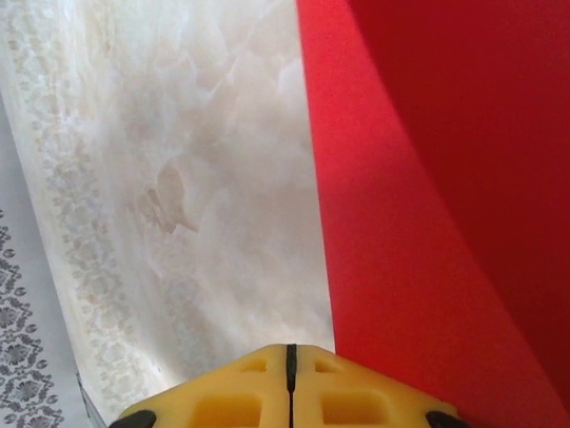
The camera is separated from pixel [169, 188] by 6.6 inches.
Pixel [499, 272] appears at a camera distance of 2.6 inches.
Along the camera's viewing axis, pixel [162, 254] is 7.6 inches out.
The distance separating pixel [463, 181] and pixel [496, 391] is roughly 1.4 inches.
